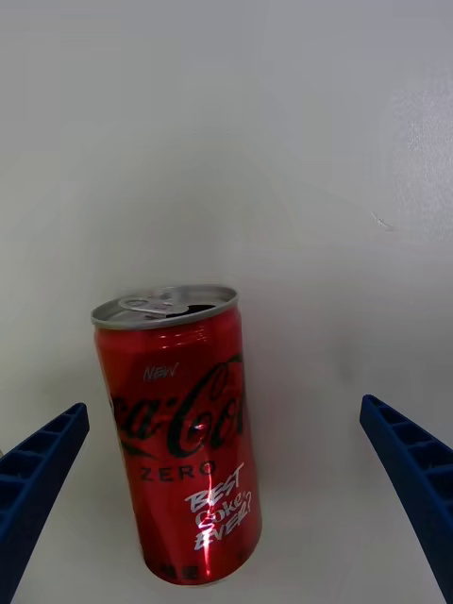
how much farther the spot at pixel [19, 251] is than the small red metal can at pixel [185, 440]	6.1 centimetres.
depth to the spot at pixel [300, 415]	16.1 centimetres.
distance from camera to the spot at pixel [276, 274]	14.8 centimetres.
